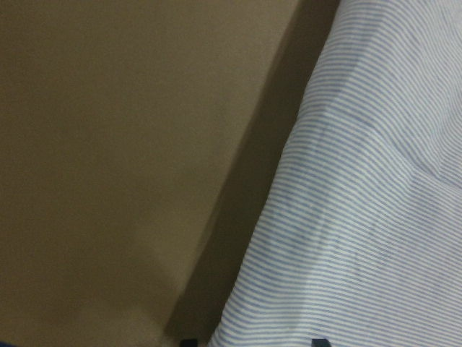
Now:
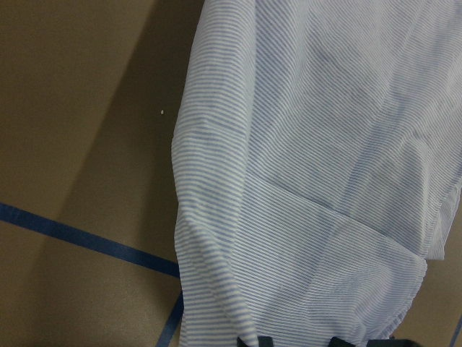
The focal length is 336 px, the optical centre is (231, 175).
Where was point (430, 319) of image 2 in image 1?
out of view
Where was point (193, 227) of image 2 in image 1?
moved
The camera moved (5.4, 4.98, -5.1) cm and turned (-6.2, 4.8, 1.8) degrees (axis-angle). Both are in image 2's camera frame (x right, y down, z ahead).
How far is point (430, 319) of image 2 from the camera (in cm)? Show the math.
Same point in image 1: out of view, so can't triangulate
Estimated depth ≈ 39.7 cm
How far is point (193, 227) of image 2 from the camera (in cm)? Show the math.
Same point in image 1: it moved, so can't triangulate
Estimated depth ≈ 17.4 cm
